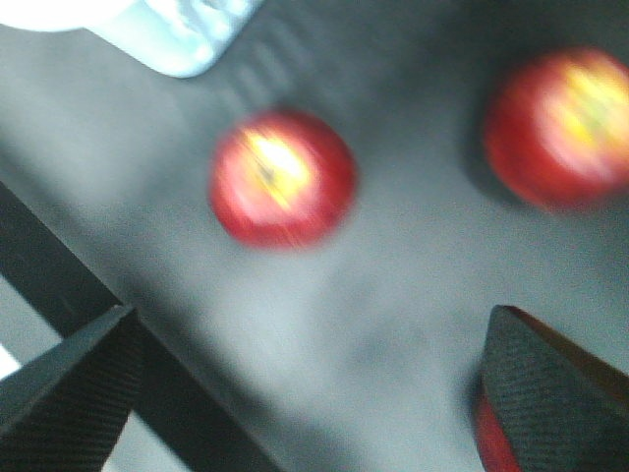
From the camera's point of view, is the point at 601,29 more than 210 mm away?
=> yes
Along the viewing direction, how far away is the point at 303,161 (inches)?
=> 9.1 in
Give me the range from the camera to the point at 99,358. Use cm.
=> 9.7 cm
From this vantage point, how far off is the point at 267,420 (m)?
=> 0.295 m
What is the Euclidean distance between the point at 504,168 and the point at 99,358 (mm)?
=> 219 mm
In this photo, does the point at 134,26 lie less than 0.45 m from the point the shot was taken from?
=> yes
